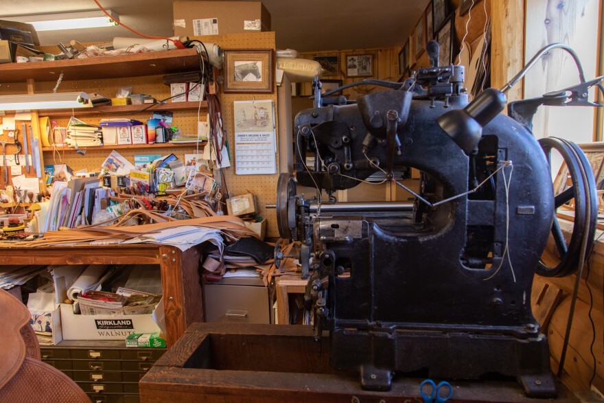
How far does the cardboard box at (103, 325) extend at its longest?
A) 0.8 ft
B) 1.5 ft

B

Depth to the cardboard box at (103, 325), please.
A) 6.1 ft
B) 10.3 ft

A

